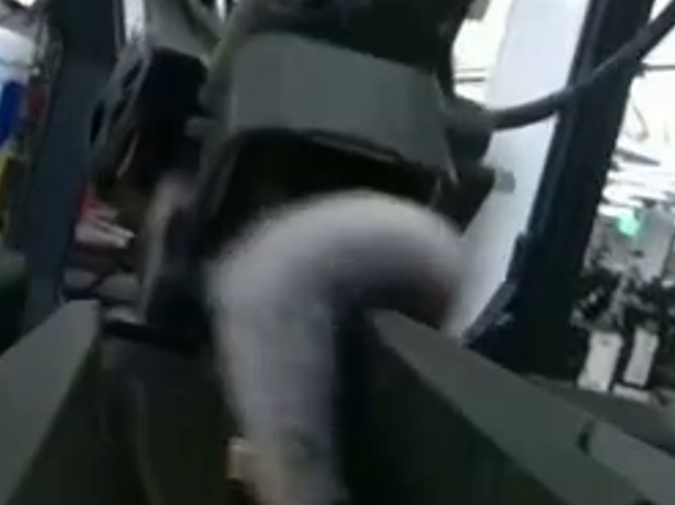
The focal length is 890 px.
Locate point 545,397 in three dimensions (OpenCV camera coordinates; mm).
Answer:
(18, 13, 86)

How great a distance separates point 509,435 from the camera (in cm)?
7.8

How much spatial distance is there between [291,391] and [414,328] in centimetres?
1.7

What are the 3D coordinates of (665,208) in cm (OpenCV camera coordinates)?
(175.5, -25.5, 527.4)

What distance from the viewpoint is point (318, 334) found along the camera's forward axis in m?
0.11

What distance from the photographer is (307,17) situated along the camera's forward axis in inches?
9.20

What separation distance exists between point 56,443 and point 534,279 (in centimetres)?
59.9

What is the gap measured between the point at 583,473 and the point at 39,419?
0.04 metres

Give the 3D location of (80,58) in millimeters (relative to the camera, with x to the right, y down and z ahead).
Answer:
(-154, -117, 509)

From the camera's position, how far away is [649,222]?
5323mm

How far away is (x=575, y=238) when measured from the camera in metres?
0.66

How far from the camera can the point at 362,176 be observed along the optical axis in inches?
7.30

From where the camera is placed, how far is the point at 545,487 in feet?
0.23

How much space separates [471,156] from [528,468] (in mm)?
128

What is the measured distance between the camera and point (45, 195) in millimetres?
518

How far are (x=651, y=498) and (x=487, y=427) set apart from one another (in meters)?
0.01

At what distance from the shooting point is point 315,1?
0.766 ft
